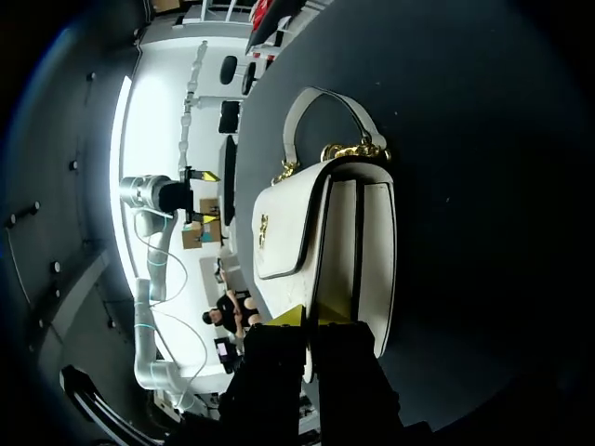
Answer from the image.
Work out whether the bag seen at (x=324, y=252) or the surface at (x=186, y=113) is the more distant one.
surface at (x=186, y=113)
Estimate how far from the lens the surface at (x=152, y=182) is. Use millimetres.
384
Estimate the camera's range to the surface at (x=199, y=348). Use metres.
3.223
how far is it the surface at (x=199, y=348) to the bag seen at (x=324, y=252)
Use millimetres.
4684
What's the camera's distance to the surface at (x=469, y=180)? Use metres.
0.076
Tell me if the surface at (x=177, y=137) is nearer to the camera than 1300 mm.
No.
